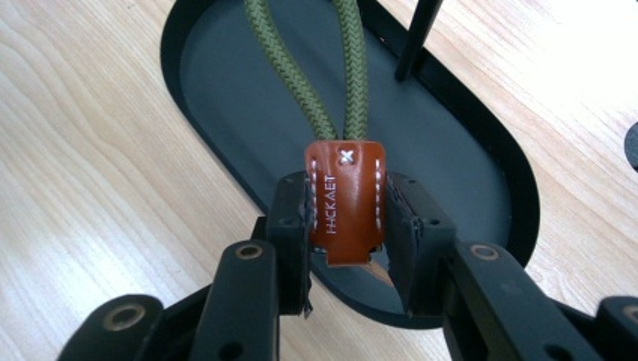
Q1. Width of the brown leather tag located at (343, 190) please. (Unit: mm) Number only.
A1. 19

Q2. Quick question, how long is the brown leather tag located at (343, 190)? (Unit: mm) Number only.
A2. 32

Q3. Could you figure out which of the black oval tray located at (227, 106) and the brown leather tag located at (343, 190) is farther away?
A3. black oval tray

